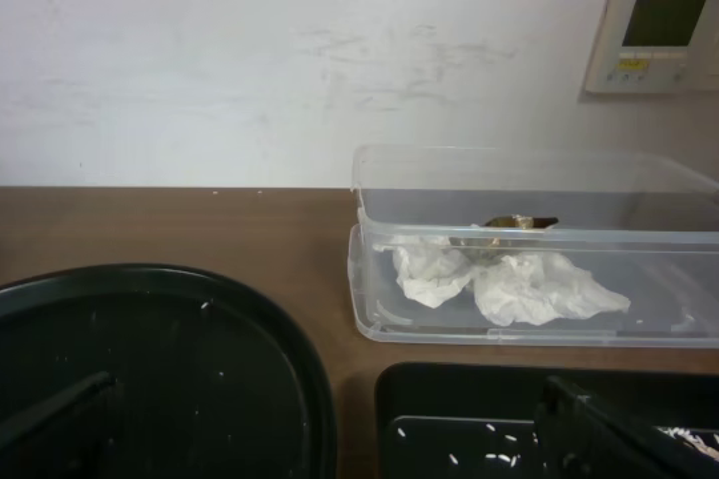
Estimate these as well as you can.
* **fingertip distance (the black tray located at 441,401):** 21.3 cm
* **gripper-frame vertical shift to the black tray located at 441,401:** 14.2 cm down
